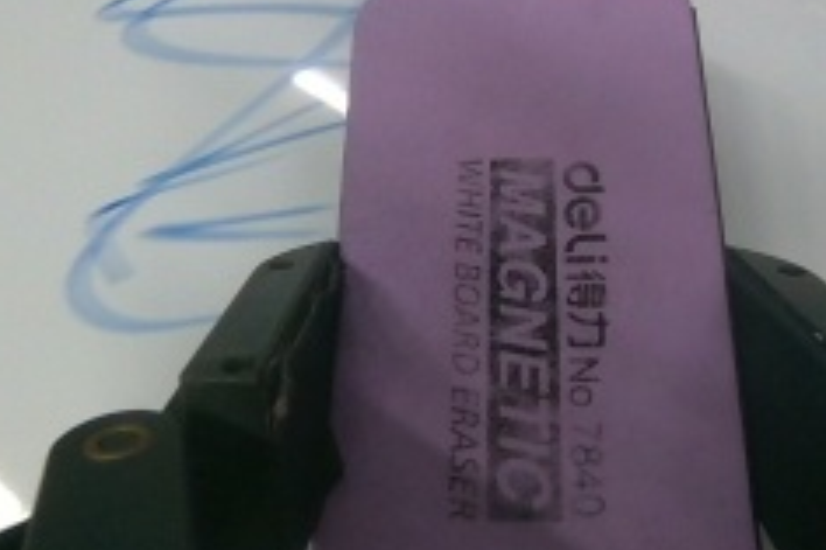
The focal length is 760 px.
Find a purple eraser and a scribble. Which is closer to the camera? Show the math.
Purple eraser: at (537, 548), depth ≈ 7.9 cm
Scribble: at (197, 215), depth ≈ 13.8 cm
Compare the depths: 7.9 < 13.8
Answer: purple eraser
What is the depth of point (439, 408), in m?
0.085
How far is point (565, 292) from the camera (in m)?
0.087
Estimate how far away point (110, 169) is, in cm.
14.4
